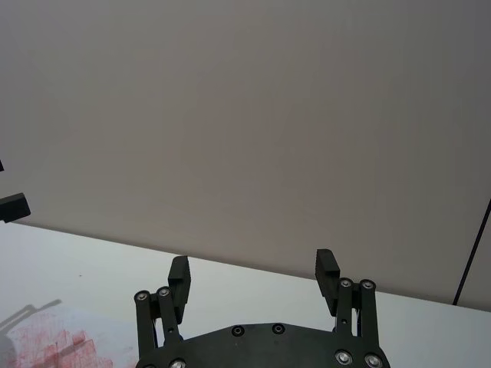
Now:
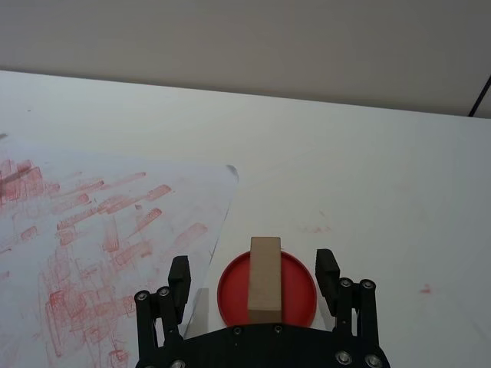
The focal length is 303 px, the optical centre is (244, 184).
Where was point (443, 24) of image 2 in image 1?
[422, 239]
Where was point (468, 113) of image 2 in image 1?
[452, 302]
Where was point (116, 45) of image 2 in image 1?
[164, 224]
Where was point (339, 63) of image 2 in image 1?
[347, 255]
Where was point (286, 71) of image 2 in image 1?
[304, 257]
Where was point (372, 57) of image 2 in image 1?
[373, 254]
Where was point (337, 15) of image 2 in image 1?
[345, 225]
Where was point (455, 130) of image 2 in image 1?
[447, 318]
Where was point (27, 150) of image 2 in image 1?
[80, 320]
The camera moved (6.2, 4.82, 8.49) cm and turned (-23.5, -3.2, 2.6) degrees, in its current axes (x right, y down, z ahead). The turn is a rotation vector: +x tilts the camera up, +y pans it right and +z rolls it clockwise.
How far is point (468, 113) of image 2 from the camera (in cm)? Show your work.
Match in image 1: (452, 302)
Lens distortion: small
Corrected for the turn = (452, 302) rotated by (23.5, 3.2, -2.6) degrees = (466, 165)
Shift in y = 165 - 113 = 52 px
Pixels from centre = 165 - 184 = -19 px
Depth = (focal length × move down - pixels from centre × move ahead) / shift = (303 × 4.82 - (-19) × 8.49) / 52 = (1460.46 - (-161.31)) / 52 = 1621.77 / 52 = 31.2 cm
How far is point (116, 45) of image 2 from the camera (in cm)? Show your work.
Match in image 1: (164, 224)
Lens distortion: small
Corrected for the turn = (164, 224) rotated by (23.5, 3.2, -2.6) degrees = (179, 101)
Shift in x = 179 - 116 = 63 px
Pixels from centre = 179 - 244 = -65 px
Depth = (focal length × move right - pixels from centre × move ahead) / shift = (303 × 6.2 - (-65) × 8.49) / 63 = (1878.6 - (-551.85)) / 63 = 2430.45 / 63 = 38.6 cm
